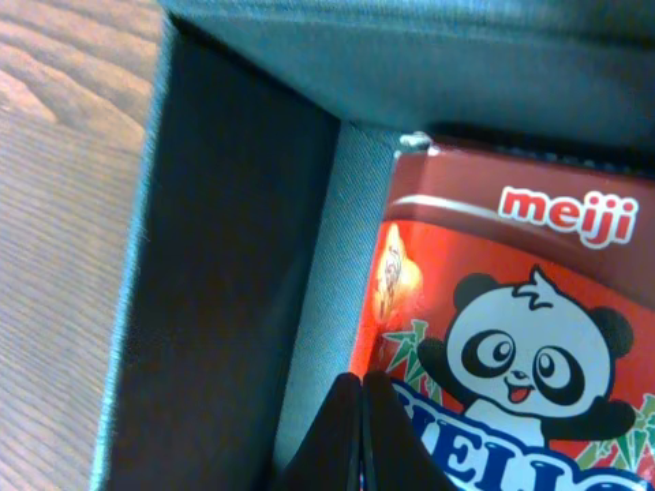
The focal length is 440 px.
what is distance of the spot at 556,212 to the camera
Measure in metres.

0.080 m

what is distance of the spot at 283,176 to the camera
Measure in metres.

0.124 m

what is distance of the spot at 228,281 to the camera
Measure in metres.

0.116 m

